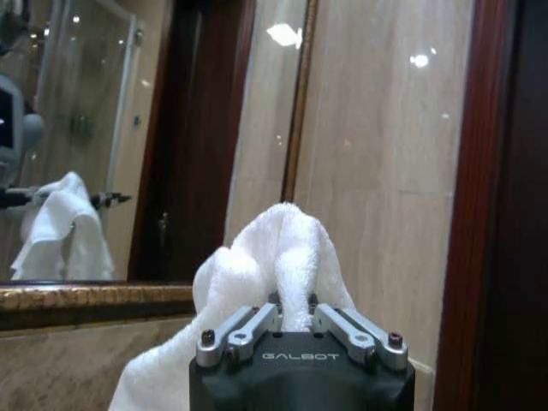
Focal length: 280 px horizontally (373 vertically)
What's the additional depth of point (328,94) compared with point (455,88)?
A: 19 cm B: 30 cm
A

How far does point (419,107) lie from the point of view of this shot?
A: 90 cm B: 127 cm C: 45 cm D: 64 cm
D

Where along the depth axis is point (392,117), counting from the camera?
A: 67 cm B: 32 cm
A

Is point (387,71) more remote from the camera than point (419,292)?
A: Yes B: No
A

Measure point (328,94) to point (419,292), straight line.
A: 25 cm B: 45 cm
B

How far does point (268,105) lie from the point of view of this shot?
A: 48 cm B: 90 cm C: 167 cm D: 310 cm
B

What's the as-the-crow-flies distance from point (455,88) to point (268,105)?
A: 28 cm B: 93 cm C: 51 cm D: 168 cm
C

